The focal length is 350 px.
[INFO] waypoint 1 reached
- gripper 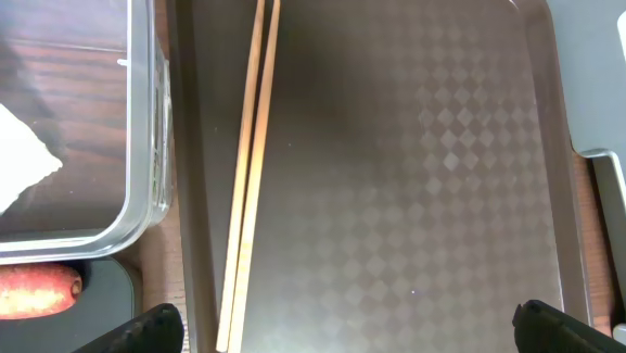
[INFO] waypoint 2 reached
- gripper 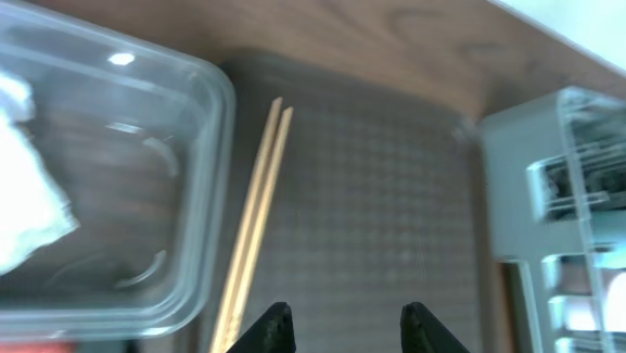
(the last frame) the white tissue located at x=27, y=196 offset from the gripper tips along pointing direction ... 10.4 cm.
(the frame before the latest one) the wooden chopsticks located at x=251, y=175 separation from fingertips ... 15.5 cm.
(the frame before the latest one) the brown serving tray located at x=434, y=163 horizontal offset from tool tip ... 6.6 cm right.
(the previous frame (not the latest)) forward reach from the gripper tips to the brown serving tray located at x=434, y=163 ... 18.4 cm.
